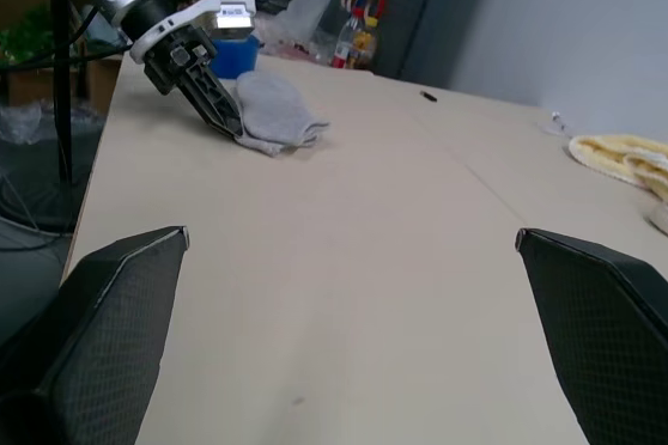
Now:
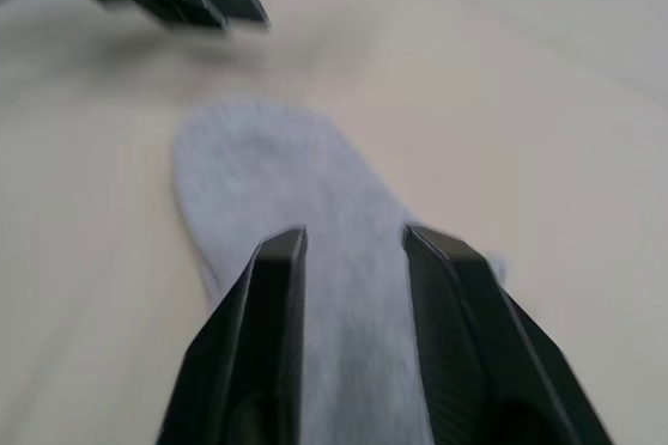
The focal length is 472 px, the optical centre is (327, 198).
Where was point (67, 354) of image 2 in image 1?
[225, 301]
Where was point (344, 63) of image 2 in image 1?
[397, 195]
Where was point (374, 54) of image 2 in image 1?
[417, 195]
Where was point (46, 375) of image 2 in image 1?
[213, 307]
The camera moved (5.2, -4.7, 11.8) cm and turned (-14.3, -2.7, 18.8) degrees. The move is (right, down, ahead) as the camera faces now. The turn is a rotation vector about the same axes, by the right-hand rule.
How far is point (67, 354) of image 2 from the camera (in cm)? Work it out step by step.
In image 1: (225, 301)
Lens distortion: small
Without the rotation = (225, 301) rotated by (14.3, 2.7, -18.8) degrees = (269, 206)
Shift in x = 269 - 67 = 202 px
Pixels from centre = 269 - 327 = -58 px
Depth = (focal length * move right - pixels from centre * move ahead) / shift = (472 * 5.2 - (-58) * 11.8) / 202 = (2454.4 - (-684.4)) / 202 = 3138.8 / 202 = 15.5 cm
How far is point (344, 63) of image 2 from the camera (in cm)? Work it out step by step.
In image 1: (397, 195)
Lens distortion: small
Without the rotation = (397, 195) rotated by (14.3, 2.7, -18.8) degrees = (398, 48)
Shift in x = 398 - 344 = 54 px
Pixels from centre = 398 - 327 = 71 px
Depth = (focal length * move right - pixels from centre * move ahead) / shift = (472 * 5.2 - 71 * 11.8) / 54 = (2454.4 - 837.8) / 54 = 1616.6 / 54 = 29.9 cm
